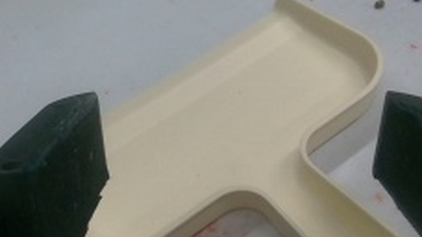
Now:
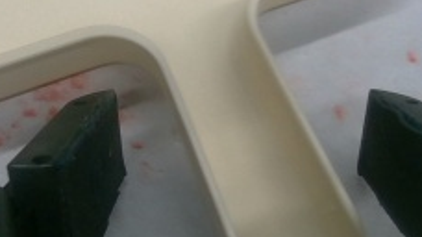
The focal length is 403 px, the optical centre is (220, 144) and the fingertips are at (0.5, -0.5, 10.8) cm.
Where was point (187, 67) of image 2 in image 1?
[278, 195]
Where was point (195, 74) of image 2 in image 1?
[282, 201]
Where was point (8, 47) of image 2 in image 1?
[165, 219]
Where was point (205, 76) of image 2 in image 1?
[289, 200]
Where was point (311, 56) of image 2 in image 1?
[349, 169]
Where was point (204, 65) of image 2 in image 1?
[286, 194]
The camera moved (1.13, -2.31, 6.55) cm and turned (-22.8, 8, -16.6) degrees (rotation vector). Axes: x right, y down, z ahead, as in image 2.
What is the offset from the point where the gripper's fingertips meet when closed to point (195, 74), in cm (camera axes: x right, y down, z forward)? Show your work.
In image 1: (282, 201)
Lens distortion: small
Without the rotation = (282, 201) rotated by (22.8, -8, 16.6) degrees = (230, 48)
Shift in x = 230 - 195 = 35 px
Pixels from centre = 230 - 220 = 10 px
Depth = (focal length * move right - pixels from centre * move ahead) / shift = (403 * 1.13 - 10 * 6.55) / 35 = (455.39 - 65.5) / 35 = 389.89 / 35 = 11.1 cm
Right of the camera = (x - centre x) * depth / focal length = (195 - 220) * 11.1 / 403 = -0.7 cm
Down from the camera = (y - centre y) * depth / focal length = (74 - 144) * 11.1 / 403 = -1.9 cm
From the fingertips = (right, down, depth) - fingertips = (-0.7, -1.9, 11.1) - (0.5, -0.5, 10.8) = (-1.2, -1.4, 0.3) cm
Between the fingers? maybe
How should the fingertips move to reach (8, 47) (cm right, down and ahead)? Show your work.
In image 1: (165, 219)
Lens distortion: small
Without the rotation = (165, 219) rotated by (22.8, -8, 16.6) degrees = (109, 30)
Shift in x = 109 - 8 = 101 px
Pixels from centre = 109 - 220 = -111 px
Depth = (focal length * move right - pixels from centre * move ahead) / shift = (403 * 1.13 - (-111) * 6.55) / 101 = (455.39 - (-727.05)) / 101 = 1182.44 / 101 = 11.7 cm
Right of the camera = (x - centre x) * depth / focal length = (8 - 220) * 11.7 / 403 = -6.2 cm
Down from the camera = (y - centre y) * depth / focal length = (47 - 144) * 11.7 / 403 = -2.8 cm
From the fingertips = (right, down, depth) - fingertips = (-6.2, -2.8, 11.7) - (0.5, -0.5, 10.8) = (-6.7, -2.3, 0.9) cm
Between the fingers? no
